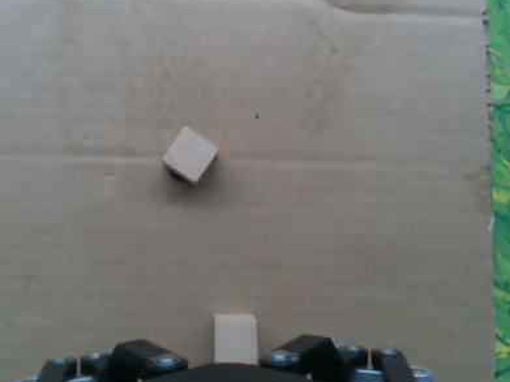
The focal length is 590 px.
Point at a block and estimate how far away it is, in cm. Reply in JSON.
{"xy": [191, 154], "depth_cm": 27.7}
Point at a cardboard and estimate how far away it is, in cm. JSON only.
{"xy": [298, 51], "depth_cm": 30.0}
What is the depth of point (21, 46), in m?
0.295
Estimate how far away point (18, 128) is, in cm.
29.1
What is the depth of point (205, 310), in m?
0.288
